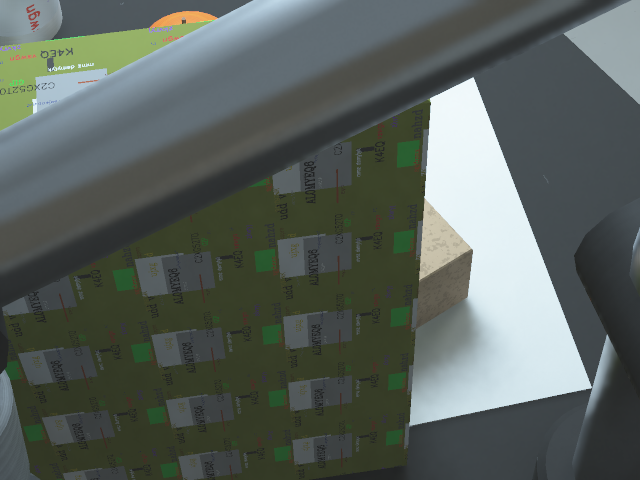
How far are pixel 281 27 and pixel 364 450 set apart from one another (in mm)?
375

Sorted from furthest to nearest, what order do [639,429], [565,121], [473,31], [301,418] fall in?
[565,121] > [301,418] > [639,429] > [473,31]

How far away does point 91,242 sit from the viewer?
0.414 metres

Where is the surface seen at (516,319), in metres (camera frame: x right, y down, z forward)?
(0.111, 0.045, 0.800)

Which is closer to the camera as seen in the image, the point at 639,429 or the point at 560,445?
the point at 639,429

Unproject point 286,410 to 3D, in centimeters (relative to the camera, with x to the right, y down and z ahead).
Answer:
(-1.6, 8.2, 68.1)

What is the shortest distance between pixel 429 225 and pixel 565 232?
101 millimetres

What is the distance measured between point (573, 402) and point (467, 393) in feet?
0.188

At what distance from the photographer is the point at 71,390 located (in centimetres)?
63.6

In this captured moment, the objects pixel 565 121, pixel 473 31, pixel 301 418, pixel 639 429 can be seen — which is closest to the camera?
pixel 473 31

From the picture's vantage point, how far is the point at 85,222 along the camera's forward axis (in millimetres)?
408

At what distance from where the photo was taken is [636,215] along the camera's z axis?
1.885ft

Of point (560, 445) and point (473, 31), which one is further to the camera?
point (560, 445)

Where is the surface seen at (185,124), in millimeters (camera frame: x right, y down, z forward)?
(-37, -32, 396)

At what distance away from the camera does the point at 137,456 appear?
695 mm

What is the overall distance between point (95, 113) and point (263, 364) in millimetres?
258

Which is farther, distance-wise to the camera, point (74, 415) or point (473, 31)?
point (74, 415)

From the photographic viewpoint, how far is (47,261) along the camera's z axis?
0.416 meters

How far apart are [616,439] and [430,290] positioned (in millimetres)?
163

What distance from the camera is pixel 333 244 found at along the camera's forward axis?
22.64 inches

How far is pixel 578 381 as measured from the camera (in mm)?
776

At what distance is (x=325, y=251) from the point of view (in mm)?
578

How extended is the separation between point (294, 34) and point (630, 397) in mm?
290
